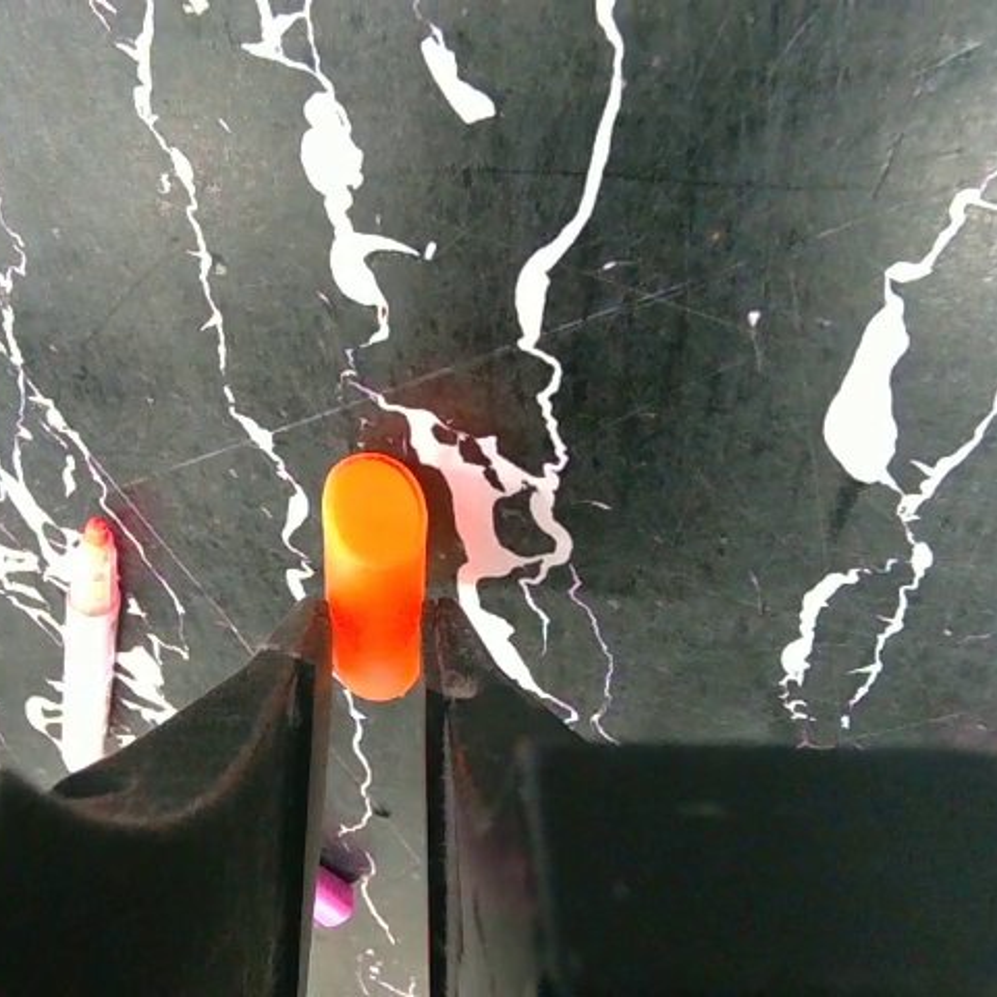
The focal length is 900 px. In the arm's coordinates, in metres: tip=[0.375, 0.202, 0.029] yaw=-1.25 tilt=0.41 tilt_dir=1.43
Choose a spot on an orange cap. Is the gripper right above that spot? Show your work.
Orange cap: at (374, 509)
Where the gripper would land: (406, 559)
Gap right in the picture ≈ 0.000 m
Gap up in the picture ≈ 0.022 m
Picture right, in the arm's axes = (cos(yaw), sin(yaw)) = (cos(-1.25), sin(-1.25)) = (0.315, -0.949)
Picture up, in the arm's axes = (-sin(yaw), cos(yaw)) = (0.949, 0.315)
Move = gap right × picture right + gap up × picture up = 0.000 × (0.315, -0.949) + 0.022 × (0.949, 0.315) = (0.021, 0.007) m
Target = tip + move = (0.375, 0.202) + (0.021, 0.007) = (0.396, 0.209) m
Length of the move = √(0.021² + 0.007²) = 0.022 m
Lined up (within 0.02 m)? 0.022 ≥ 0.02, so no
